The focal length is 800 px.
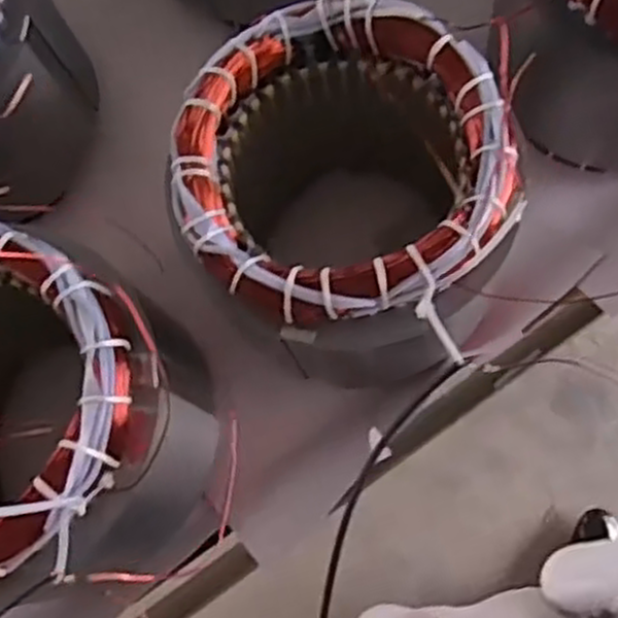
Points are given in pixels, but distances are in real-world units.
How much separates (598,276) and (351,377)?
0.481 feet

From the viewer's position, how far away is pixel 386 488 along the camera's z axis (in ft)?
4.24

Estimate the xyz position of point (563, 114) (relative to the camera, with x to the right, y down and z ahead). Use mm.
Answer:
(140, -106, 420)

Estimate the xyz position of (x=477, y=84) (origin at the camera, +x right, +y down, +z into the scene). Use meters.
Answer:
(0.069, -0.091, 0.314)

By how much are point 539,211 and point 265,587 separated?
955 millimetres

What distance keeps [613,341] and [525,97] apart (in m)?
0.92

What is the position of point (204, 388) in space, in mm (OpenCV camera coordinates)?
(-54, 41, 429)

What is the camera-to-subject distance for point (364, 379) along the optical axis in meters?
0.40

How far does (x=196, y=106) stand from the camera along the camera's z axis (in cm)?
32.4

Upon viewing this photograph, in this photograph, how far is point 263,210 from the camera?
0.47 meters

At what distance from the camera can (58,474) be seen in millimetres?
294

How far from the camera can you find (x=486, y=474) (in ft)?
4.18

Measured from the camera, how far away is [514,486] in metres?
1.26

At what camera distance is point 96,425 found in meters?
0.30

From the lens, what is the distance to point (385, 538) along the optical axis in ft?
4.20

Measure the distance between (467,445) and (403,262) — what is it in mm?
1035
